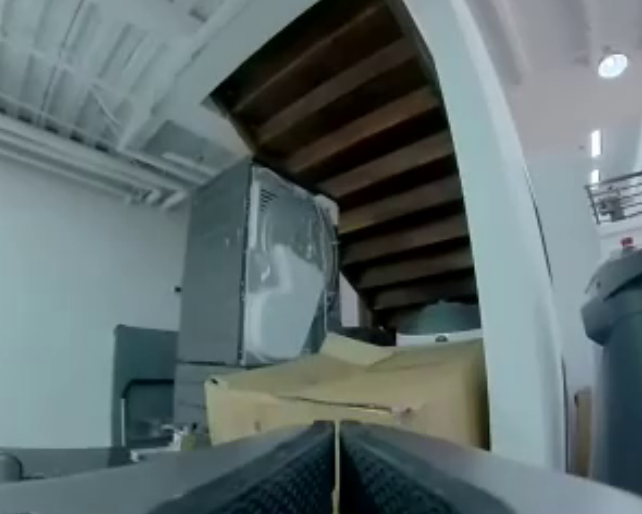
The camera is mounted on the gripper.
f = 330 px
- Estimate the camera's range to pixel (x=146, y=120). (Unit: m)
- approximately 2.0 meters
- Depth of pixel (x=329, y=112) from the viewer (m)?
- approximately 1.8 meters
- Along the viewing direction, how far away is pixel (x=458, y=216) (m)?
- approximately 2.1 meters
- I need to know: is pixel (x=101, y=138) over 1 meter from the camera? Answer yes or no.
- yes
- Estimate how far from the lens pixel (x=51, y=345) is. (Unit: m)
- approximately 2.0 meters
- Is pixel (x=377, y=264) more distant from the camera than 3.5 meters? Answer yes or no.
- no
